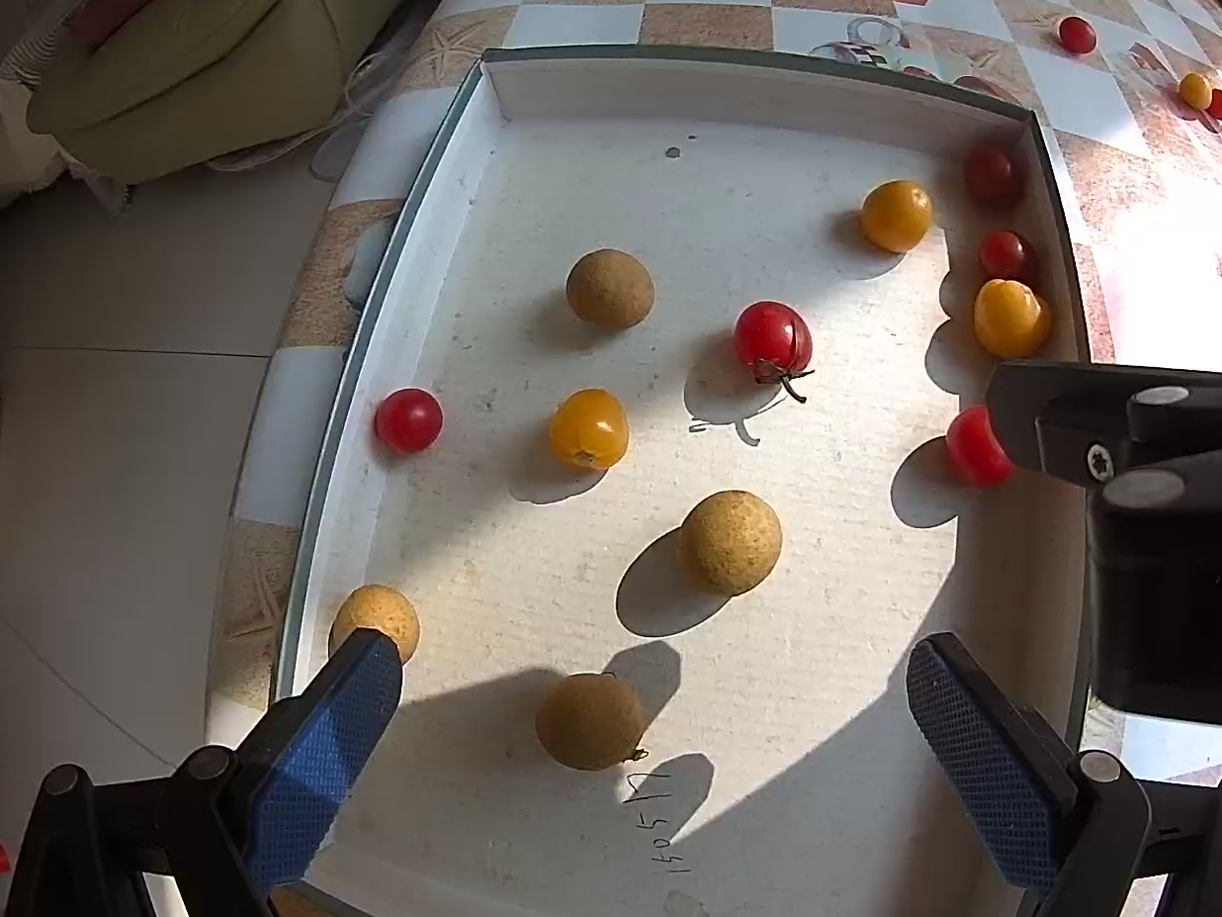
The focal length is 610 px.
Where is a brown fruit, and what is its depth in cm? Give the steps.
Pixel: (730, 539)
Edge pixels: (692, 509), (770, 571)
Span in the image = sqrt((770 - 692)**2 + (571 - 509)**2) = 100 px
True span ~ 2.4 cm
Distance = focal length * true span / span in the image = 610 * 2.4 / 100 = 14.6 cm
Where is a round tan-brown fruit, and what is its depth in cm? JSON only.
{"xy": [592, 717], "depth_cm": 13.5}
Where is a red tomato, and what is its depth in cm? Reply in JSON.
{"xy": [410, 413], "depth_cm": 17.1}
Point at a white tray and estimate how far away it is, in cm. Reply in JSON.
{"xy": [812, 820], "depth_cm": 14.4}
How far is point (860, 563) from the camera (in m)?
0.16
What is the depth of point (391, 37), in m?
0.92
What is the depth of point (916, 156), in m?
0.20
